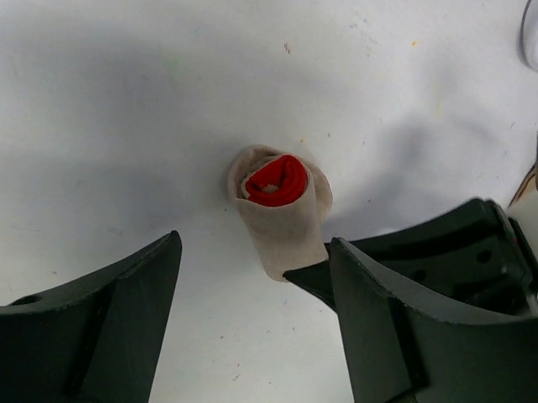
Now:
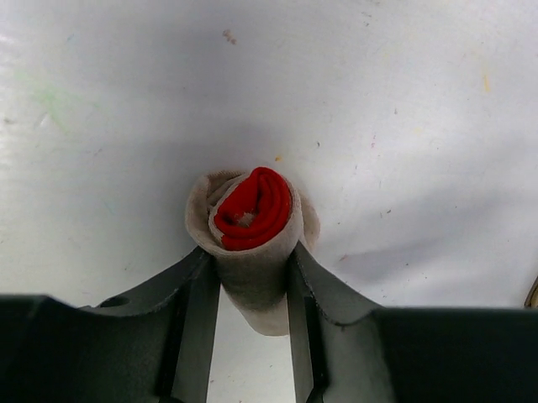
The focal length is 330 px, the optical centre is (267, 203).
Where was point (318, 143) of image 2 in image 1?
[329, 135]
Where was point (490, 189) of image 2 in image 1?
[439, 196]
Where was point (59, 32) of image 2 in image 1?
[191, 26]
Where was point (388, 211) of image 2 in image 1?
[369, 200]
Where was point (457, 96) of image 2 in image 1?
[420, 116]
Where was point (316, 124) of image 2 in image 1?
[330, 120]
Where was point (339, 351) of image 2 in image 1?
on the gripper
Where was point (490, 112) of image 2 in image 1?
[441, 133]
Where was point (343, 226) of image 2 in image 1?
[337, 206]
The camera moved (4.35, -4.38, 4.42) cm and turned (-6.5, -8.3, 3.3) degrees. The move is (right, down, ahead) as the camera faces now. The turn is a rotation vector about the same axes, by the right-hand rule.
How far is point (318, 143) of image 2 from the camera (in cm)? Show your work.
In image 1: (329, 135)
Lens distortion: small
Without the rotation = (329, 135) rotated by (6.5, 8.3, -3.3) degrees = (378, 86)
Disparity in x = 378 - 318 = 60 px
Pixels from centre = 378 - 267 = 111 px
Depth = (focal length * move right - pixels from centre * move ahead) / disparity = (330 * 4.35 - 111 * 4.42) / 60 = (1435.5 - 490.62) / 60 = 944.88 / 60 = 15.7 cm
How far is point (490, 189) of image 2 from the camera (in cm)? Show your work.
In image 1: (439, 196)
Lens distortion: small
Without the rotation = (439, 196) rotated by (6.5, 8.3, -3.3) degrees = (506, 143)
Disparity in y = 143 - 189 = -46 px
Pixels from centre = 143 - 203 = -60 px
Depth = (focal length * move down - pixels from centre * move ahead) / disparity = (330 * (-4.38) - (-60) * 4.42) / (-46) = (-1445.4 - (-265.2)) / (-46) = -1180.2 / (-46) = 25.7 cm
